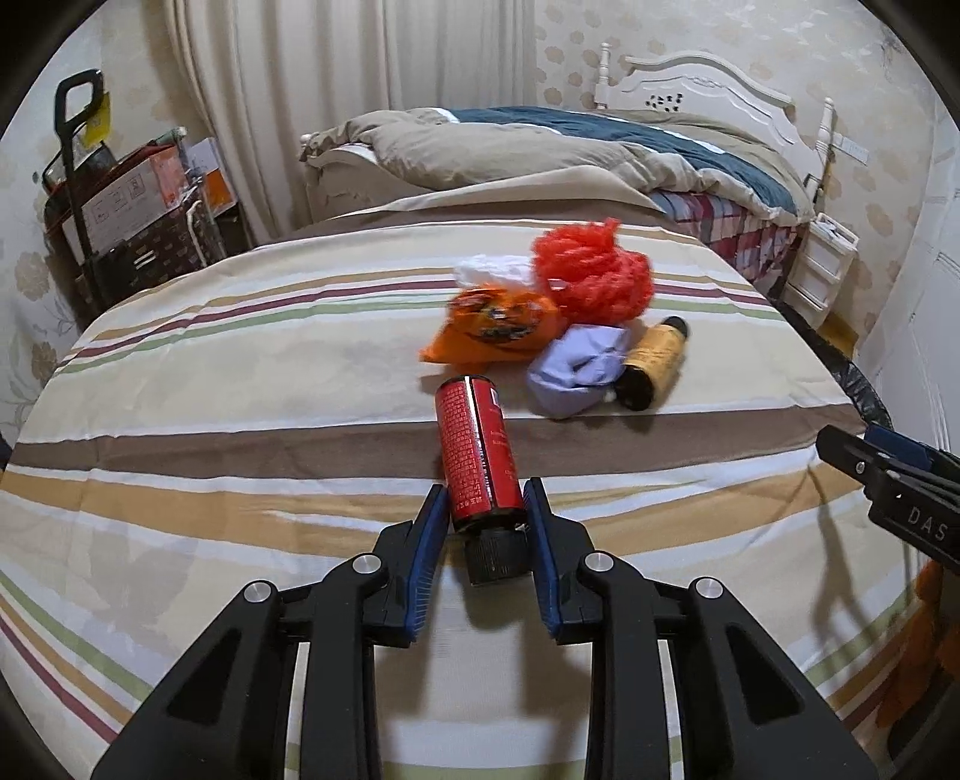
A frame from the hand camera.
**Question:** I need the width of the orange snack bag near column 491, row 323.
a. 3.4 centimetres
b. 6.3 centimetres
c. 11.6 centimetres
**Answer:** a

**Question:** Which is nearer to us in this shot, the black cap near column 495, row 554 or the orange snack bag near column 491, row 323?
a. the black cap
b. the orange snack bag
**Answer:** a

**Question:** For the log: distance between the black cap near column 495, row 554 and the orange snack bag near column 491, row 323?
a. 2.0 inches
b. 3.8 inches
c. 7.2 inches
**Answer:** b

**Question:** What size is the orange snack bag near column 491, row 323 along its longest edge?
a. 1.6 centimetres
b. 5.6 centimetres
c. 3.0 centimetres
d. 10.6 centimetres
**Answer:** b

